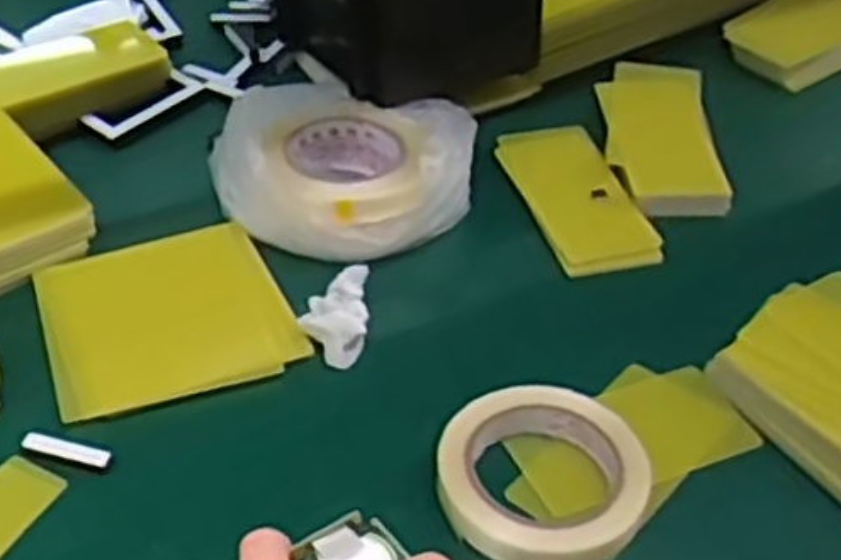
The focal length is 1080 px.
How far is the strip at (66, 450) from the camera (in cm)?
62.1
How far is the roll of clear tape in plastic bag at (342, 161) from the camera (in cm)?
75.6
